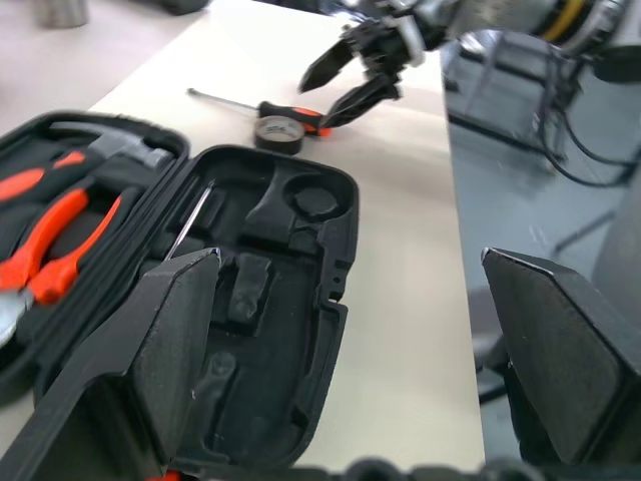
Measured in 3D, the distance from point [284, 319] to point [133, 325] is 7 inches.
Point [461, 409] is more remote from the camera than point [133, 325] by 7 inches.
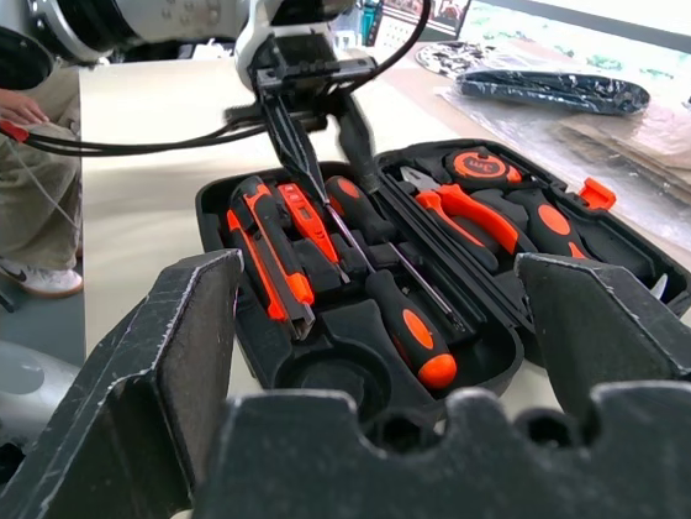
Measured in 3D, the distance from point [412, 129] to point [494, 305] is 13 inches.
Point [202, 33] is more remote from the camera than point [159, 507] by 10 inches.
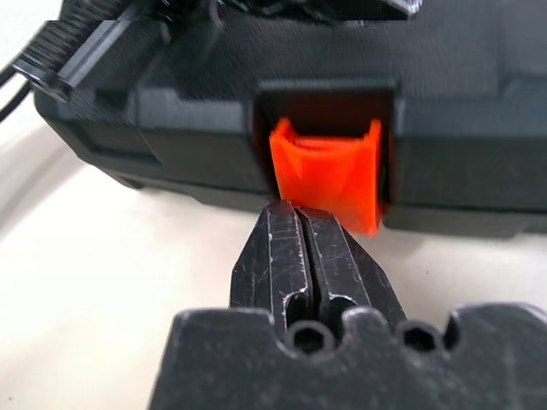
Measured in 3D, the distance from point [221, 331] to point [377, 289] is 1 inch.
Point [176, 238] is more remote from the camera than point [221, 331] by 4 inches.
